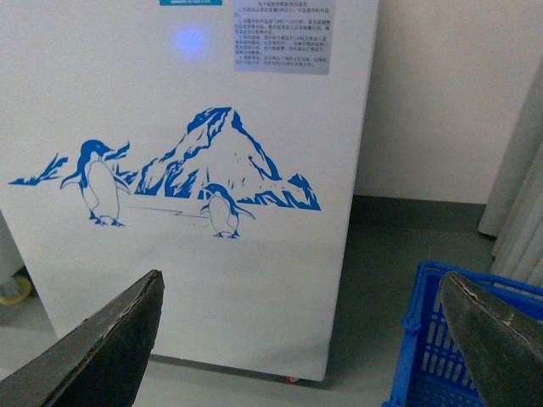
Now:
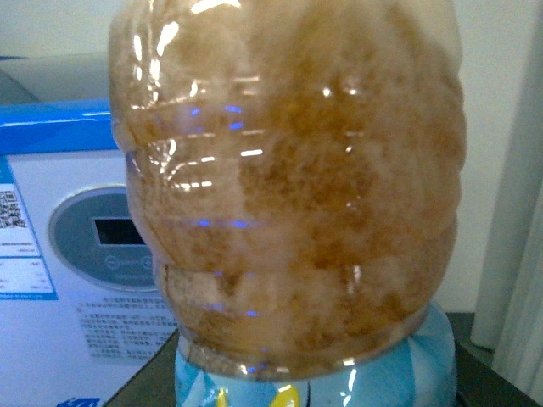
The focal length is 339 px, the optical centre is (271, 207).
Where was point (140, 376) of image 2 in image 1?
on the gripper
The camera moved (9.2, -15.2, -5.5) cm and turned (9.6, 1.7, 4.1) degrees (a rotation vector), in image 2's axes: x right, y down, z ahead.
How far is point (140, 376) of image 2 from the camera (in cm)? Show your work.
In image 1: it moves with the camera, so can't triangulate
Depth by eye ≈ 7.0 cm
